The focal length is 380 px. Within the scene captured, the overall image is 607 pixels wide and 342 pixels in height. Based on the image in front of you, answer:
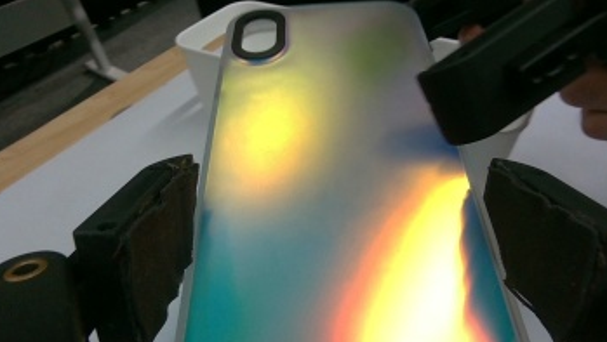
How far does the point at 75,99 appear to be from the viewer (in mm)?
1608

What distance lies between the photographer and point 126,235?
61 millimetres

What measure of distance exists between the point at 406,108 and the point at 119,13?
2.450 m

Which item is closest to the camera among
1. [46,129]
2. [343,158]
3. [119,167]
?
[343,158]

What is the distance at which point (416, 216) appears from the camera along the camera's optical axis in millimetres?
82

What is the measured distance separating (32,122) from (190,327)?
5.957ft

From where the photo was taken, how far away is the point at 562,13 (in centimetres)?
9.3

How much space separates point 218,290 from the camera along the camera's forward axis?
0.075 meters

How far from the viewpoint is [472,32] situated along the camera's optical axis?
0.533ft

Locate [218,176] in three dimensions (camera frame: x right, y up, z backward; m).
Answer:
(-0.020, -0.001, -0.090)

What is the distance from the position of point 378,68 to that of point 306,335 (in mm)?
78

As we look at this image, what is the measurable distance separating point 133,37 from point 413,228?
223.0 cm

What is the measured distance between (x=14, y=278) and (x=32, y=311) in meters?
0.010

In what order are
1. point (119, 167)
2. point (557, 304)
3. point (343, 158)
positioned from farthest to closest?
point (119, 167)
point (343, 158)
point (557, 304)

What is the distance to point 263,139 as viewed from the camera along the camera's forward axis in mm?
96

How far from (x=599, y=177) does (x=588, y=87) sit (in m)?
0.195

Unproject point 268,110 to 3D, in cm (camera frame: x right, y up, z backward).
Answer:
(-0.9, 1.7, -10.3)

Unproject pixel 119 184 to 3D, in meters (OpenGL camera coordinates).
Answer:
(-0.165, -0.012, -0.337)

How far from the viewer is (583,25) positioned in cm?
9.1

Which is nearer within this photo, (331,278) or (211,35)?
(331,278)

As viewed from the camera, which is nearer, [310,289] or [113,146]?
[310,289]

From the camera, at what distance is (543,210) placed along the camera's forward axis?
70 millimetres

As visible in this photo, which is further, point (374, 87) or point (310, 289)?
point (374, 87)
